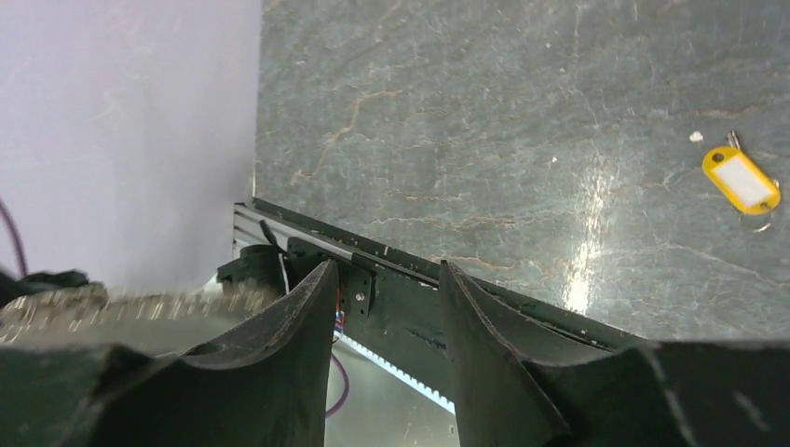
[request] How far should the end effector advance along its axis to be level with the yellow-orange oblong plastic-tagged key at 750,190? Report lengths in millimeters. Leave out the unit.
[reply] 91
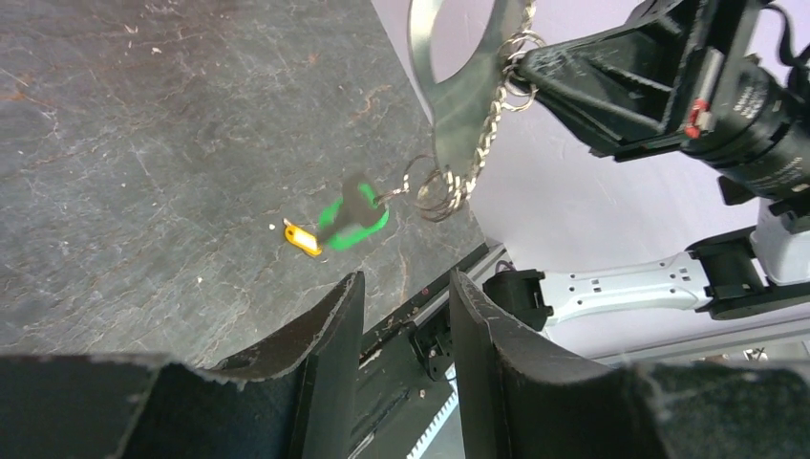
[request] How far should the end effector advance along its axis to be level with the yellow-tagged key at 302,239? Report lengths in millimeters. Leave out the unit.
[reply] 197
